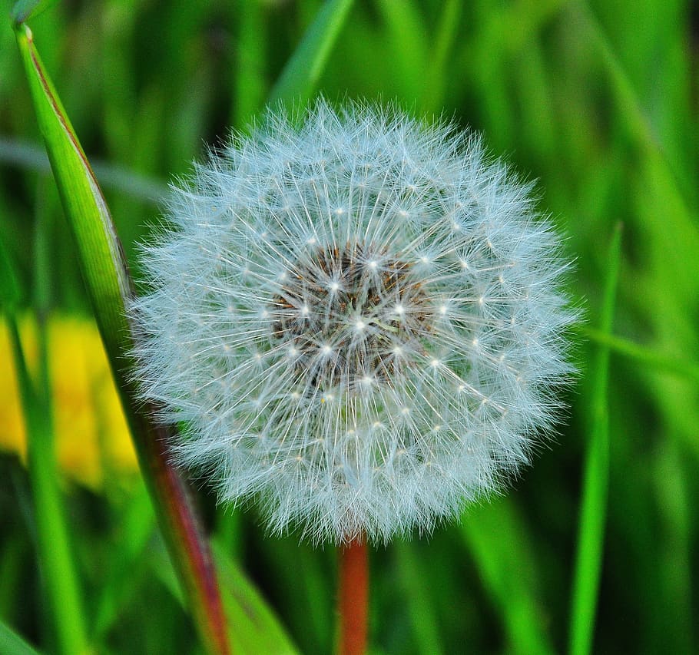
[request] How wide is the brown center of seed head from the gripper's point of view?
Options: 1.5cm | 4.7cm | 2.7cm | 8.3cm
[reply] 1.5cm
[request] distance from the green grass blade near (236, 605) to the brown center of seed head near (349, 317)?
Options: 3.4cm | 22.2cm | 6.4cm | 11.9cm
[reply] 3.4cm
